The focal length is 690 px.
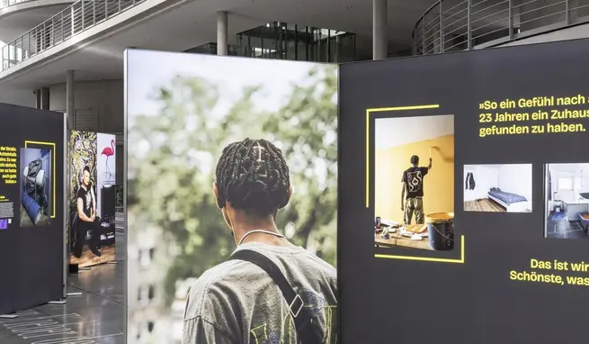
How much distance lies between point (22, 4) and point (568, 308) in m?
32.3

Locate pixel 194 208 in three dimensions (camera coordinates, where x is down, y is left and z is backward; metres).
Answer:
(0.30, 0.81, -5.78)

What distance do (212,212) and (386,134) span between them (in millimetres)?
1593

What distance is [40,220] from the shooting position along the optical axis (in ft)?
32.7

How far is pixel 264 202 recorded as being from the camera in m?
5.92

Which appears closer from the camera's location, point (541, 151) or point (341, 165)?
point (541, 151)

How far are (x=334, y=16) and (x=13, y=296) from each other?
13.7m

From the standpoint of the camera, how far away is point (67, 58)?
2901cm

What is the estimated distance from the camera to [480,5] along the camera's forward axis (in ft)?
60.0

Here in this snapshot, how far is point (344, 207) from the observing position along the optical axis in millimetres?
6109

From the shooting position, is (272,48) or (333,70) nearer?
(333,70)

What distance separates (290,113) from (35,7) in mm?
29285

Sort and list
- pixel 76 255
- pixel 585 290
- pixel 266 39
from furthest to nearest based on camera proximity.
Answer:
pixel 266 39, pixel 76 255, pixel 585 290

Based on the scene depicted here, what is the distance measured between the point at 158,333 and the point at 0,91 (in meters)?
37.4

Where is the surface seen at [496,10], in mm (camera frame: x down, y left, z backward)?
(-4591, -5753, -19210)

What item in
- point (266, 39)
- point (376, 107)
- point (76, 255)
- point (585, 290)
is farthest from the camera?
point (266, 39)

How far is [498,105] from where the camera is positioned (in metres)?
5.31

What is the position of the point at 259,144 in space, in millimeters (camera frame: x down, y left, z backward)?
(-235, 292, -5928)

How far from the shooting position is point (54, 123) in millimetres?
10369

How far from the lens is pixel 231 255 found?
5864 mm

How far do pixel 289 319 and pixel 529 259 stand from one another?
2.08 metres

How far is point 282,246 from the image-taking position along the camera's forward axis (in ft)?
19.5

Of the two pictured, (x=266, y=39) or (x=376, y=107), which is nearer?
(x=376, y=107)
